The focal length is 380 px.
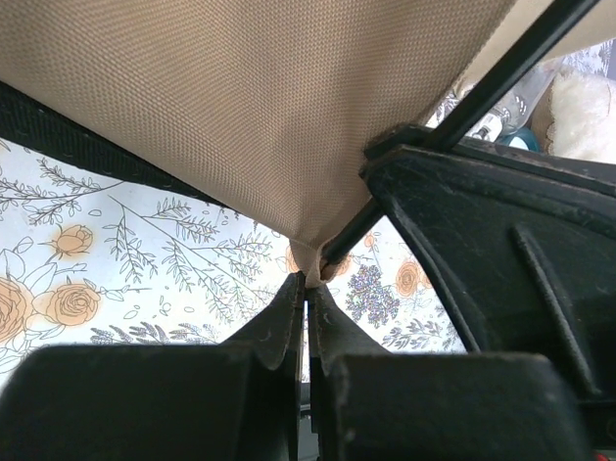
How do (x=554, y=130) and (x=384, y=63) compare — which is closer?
(x=384, y=63)

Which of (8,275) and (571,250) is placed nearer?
(571,250)

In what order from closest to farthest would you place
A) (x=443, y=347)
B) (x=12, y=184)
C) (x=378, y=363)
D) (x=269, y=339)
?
(x=378, y=363), (x=269, y=339), (x=12, y=184), (x=443, y=347)

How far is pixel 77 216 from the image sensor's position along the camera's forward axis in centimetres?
22.9

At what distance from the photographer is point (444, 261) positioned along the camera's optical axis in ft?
0.316

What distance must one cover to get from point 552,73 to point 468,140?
500 mm

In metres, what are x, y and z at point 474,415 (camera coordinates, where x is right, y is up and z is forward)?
(0.013, -0.015, 0.030)

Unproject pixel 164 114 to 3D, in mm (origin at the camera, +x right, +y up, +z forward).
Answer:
(-39, 31, 102)

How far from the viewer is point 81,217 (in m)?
0.231

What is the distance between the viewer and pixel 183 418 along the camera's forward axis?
30mm

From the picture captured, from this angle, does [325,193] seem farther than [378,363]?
Yes

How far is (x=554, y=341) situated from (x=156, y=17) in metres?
0.128

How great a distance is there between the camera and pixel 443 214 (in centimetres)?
8.9

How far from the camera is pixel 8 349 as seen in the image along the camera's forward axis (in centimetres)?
21.5

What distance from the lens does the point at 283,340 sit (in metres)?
0.083

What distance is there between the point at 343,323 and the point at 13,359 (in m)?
0.222

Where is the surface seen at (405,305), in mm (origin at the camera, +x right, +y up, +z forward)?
(109, -84, 424)

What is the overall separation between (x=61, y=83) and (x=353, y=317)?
12.86 inches

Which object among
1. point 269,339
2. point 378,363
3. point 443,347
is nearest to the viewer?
point 378,363

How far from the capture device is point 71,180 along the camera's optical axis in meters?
0.226

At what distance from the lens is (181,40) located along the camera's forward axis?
9.7 cm

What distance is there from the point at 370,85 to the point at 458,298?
61 millimetres

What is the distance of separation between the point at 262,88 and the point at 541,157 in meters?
0.075
